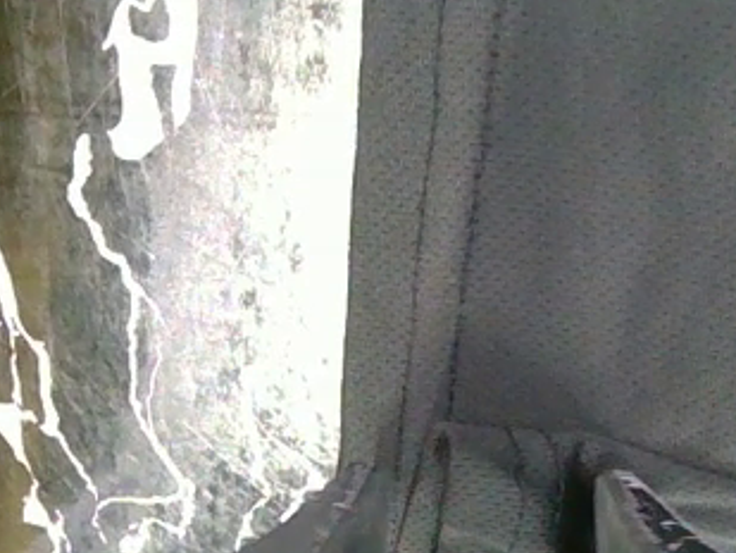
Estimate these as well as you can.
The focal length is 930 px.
- more distant: the spot at pixel 39,449 or the spot at pixel 427,101: the spot at pixel 39,449
- more distant: the spot at pixel 220,163 or the spot at pixel 70,415: the spot at pixel 70,415
- more distant: the spot at pixel 494,420 or the spot at pixel 672,523: the spot at pixel 494,420
- the spot at pixel 427,101 to the spot at pixel 132,77 straight line: 4.5 cm
- sensor-to-spot at pixel 132,77 distance: 14.7 cm
- the spot at pixel 39,449 to the spot at pixel 494,420 dist: 8.8 cm
